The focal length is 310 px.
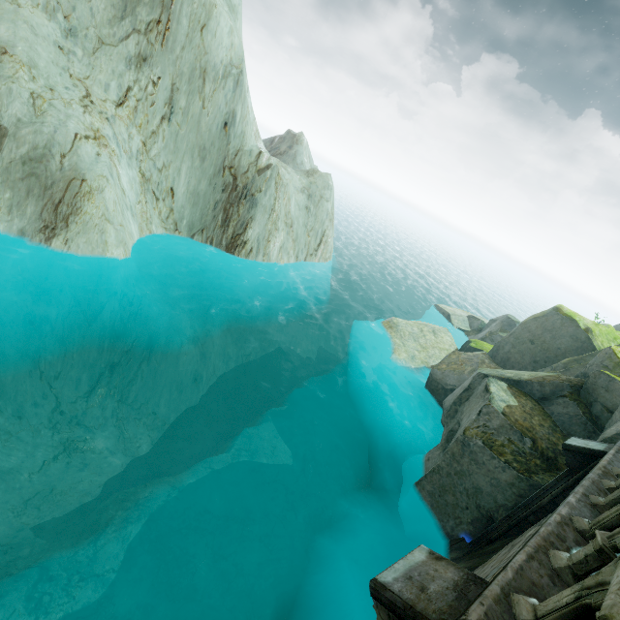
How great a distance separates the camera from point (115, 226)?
565 inches

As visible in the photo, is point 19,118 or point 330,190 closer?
point 19,118

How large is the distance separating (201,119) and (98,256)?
9.88 metres

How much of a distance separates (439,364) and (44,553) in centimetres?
1748

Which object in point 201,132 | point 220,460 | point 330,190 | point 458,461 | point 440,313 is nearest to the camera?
point 458,461

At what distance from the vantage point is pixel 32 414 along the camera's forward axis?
44.2 ft

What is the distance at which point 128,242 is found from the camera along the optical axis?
15320 mm

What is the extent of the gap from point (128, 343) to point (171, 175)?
32.4ft

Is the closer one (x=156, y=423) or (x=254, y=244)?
(x=156, y=423)

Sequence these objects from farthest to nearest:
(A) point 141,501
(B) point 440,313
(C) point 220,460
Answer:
(B) point 440,313 > (C) point 220,460 > (A) point 141,501

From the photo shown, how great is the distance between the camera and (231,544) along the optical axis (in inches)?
410

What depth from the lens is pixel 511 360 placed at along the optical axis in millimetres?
17719

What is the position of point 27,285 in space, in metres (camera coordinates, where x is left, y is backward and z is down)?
(11.51, -12.64, -1.01)

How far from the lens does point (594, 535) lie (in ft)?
12.0

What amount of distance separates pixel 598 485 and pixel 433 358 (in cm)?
1562

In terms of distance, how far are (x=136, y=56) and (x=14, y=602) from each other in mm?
21410

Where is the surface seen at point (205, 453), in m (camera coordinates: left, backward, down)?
(5.86, -17.44, 8.09)

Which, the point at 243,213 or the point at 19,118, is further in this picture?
the point at 243,213

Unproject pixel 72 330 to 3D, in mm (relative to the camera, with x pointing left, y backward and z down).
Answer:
(10795, -14070, 945)

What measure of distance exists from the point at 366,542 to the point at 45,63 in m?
22.8

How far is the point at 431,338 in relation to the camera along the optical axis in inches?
859

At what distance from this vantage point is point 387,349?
63.0ft

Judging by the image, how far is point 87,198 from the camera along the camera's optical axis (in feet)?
43.9
